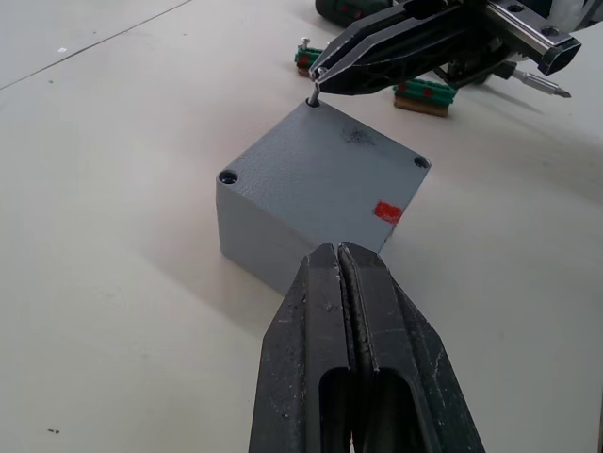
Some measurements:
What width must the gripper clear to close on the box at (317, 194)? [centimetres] 7.0 centimetres
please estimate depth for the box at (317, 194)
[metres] 0.156 metres
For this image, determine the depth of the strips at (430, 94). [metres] 0.285 metres
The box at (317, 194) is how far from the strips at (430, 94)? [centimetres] 18.2 centimetres
